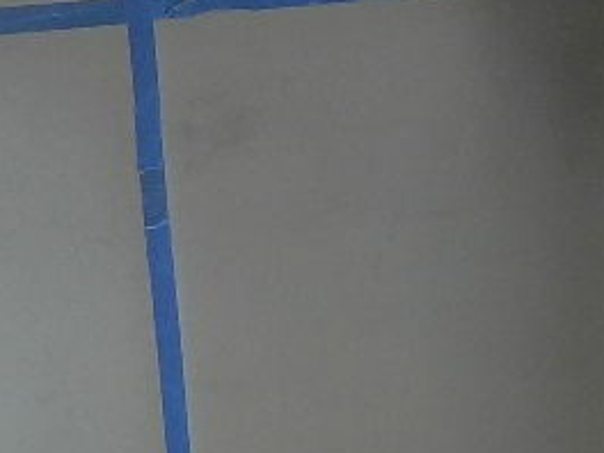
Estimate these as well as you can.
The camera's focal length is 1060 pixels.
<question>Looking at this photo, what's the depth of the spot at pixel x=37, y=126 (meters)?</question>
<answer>~0.407 meters</answer>
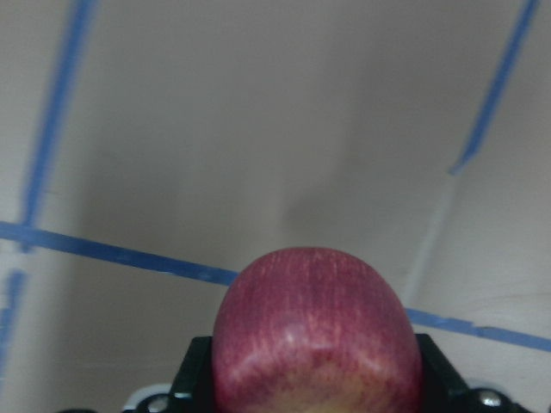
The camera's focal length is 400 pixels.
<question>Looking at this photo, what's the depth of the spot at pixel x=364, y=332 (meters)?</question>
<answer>~0.117 meters</answer>
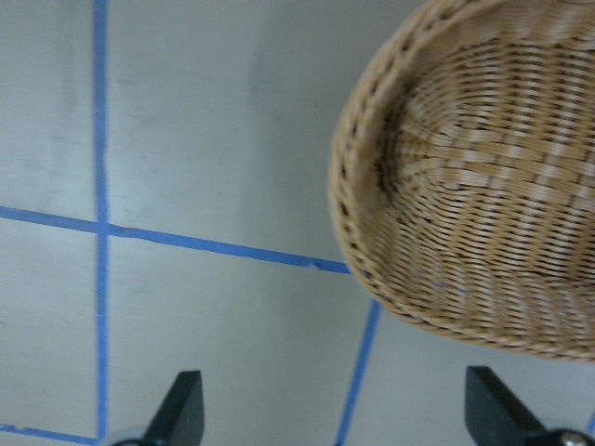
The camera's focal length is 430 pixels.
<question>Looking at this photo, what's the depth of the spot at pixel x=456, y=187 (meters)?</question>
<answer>~0.318 meters</answer>
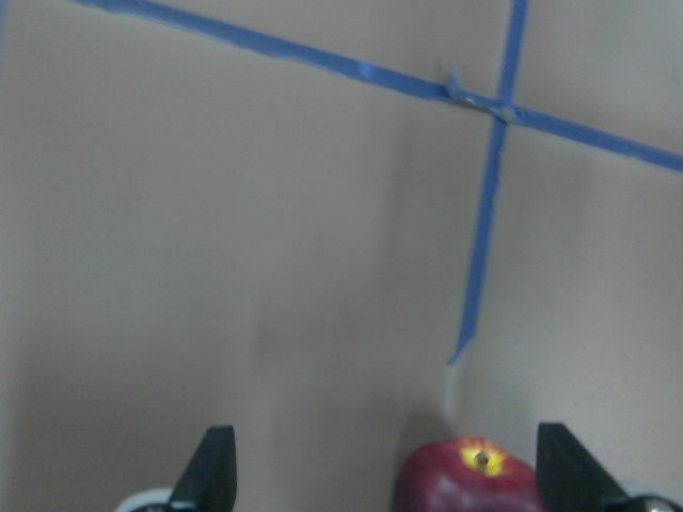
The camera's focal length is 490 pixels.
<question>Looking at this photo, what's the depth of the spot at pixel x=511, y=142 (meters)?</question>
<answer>~0.289 meters</answer>
